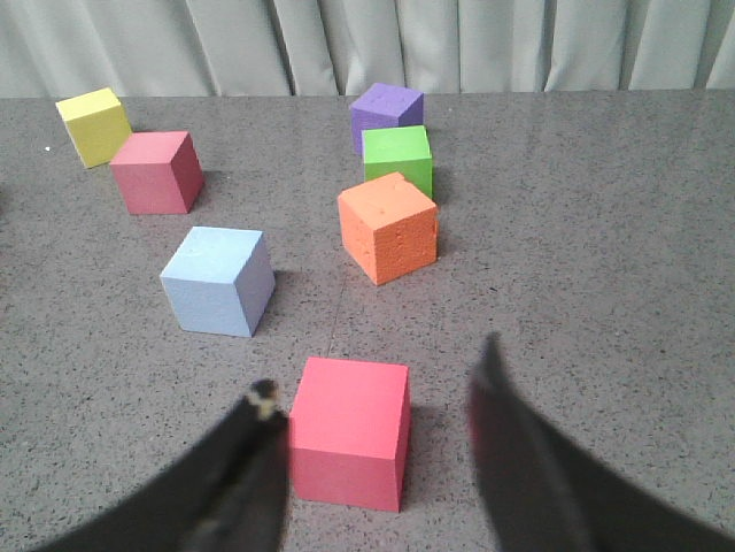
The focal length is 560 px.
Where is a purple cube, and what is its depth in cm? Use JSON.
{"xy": [388, 106], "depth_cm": 58.6}
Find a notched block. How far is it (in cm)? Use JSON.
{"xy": [388, 223], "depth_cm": 43.7}
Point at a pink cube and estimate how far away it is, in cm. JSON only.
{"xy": [350, 413], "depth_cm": 31.4}
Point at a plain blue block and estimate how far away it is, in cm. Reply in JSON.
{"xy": [218, 281], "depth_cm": 40.6}
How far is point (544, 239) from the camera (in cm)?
50.2
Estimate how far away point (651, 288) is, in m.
0.448
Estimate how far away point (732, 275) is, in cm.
45.2
